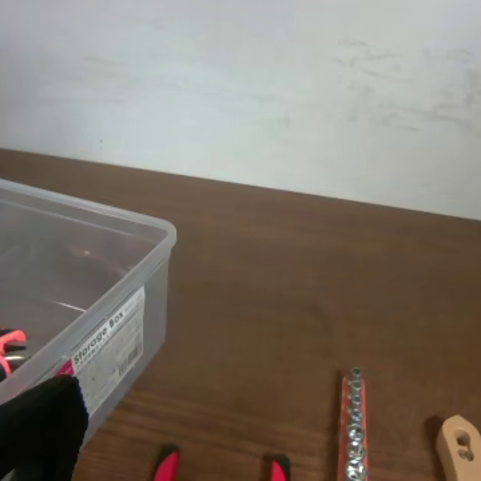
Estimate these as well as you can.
(1) If the robot was trying to centre the wooden handle, did its aim overshoot to the right?
Solution: No.
(2) If the gripper moved a little to the left in this view, would it get closer to the wooden handle?
Solution: No.
